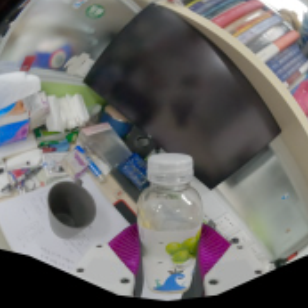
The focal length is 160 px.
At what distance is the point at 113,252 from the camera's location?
0.280ft

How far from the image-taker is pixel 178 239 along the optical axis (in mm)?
91

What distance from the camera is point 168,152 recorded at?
47.1 centimetres

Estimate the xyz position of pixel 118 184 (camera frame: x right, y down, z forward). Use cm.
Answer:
(-11.0, 9.1, 46.1)

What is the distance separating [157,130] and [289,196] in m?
0.59

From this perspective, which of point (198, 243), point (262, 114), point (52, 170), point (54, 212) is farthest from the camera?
point (262, 114)

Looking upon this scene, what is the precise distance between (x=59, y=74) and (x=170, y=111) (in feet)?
1.12

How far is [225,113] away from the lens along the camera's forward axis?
38.5cm

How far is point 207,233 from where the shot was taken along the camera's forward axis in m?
0.11

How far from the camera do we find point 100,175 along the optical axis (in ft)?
1.35

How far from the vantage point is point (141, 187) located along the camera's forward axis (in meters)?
0.47

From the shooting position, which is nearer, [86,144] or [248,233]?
[86,144]

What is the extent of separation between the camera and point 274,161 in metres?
0.45

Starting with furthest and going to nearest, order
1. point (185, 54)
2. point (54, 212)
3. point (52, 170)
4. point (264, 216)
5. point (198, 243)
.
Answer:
point (264, 216)
point (185, 54)
point (52, 170)
point (54, 212)
point (198, 243)

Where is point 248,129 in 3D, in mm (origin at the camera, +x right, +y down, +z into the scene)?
(271, -75, 387)

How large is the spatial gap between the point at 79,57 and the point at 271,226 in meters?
0.96

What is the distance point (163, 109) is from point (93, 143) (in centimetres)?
21.5

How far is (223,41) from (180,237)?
0.37 m

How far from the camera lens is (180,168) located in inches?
3.73

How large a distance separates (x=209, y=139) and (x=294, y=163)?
0.38 m

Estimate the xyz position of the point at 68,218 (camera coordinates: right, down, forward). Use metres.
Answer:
(-0.186, 0.133, 0.274)

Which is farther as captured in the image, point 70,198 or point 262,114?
point 262,114
